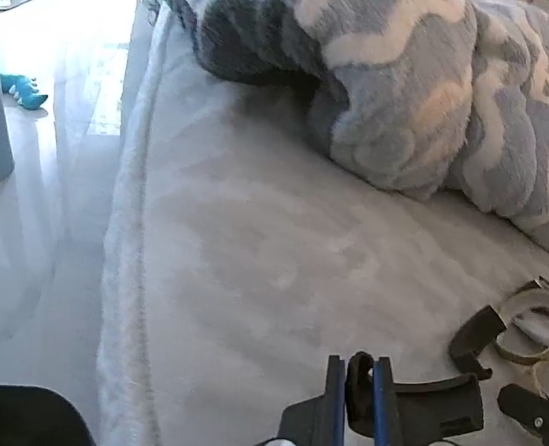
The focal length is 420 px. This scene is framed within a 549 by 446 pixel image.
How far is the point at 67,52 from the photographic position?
112.5 centimetres

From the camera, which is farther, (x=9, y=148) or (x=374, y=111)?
(x=9, y=148)

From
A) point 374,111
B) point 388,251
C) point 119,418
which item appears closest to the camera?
point 119,418

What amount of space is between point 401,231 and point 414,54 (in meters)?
0.123

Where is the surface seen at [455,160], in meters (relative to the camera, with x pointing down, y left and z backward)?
(-0.051, -0.139, -0.303)

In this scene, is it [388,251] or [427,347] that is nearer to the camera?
[427,347]

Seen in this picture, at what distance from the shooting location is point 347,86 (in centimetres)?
23.3

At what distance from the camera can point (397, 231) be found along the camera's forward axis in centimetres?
27.9

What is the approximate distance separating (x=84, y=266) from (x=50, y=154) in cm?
32.0

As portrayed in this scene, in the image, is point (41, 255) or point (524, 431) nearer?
point (524, 431)

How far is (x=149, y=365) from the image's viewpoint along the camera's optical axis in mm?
181

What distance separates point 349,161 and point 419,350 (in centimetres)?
14.3

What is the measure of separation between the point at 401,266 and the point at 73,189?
737 mm

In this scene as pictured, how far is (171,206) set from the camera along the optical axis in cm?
24.7

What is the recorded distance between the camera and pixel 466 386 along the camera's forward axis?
0.117 metres

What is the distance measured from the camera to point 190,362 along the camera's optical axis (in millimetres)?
178

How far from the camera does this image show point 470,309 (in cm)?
25.0

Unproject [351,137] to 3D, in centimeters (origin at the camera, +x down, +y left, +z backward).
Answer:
(-5.5, -4.8, -26.1)

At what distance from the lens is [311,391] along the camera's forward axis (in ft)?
0.572

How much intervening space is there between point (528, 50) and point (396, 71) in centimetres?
19.0

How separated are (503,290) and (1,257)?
2.509ft

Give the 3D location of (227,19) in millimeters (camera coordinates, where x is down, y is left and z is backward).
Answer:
(-138, 37, -262)

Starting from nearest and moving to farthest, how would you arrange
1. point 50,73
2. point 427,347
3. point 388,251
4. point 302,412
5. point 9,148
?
point 302,412 < point 427,347 < point 388,251 < point 9,148 < point 50,73
